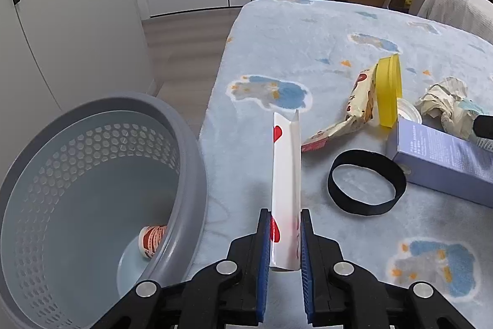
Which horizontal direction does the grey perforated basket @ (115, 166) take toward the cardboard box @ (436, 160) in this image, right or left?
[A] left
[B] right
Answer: B
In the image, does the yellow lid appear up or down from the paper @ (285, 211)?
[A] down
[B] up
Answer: B
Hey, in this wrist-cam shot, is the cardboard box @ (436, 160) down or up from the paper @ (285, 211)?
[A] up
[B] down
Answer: A
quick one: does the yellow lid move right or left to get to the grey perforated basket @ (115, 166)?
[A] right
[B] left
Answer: B
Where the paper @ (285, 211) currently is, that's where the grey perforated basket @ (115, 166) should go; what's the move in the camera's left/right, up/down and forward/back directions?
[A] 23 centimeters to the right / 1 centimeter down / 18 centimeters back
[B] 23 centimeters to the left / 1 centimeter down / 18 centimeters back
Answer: A
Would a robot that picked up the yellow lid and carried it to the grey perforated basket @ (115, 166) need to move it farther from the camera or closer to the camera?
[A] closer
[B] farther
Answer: B
